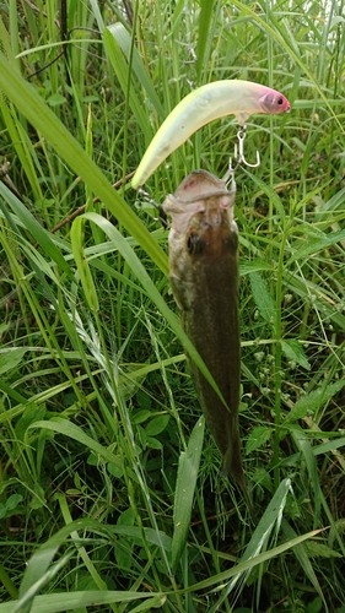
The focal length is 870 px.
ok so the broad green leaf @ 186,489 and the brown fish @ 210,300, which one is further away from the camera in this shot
The broad green leaf.
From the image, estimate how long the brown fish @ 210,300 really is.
21.7 centimeters.
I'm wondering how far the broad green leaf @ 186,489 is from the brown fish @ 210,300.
18.1 centimeters.
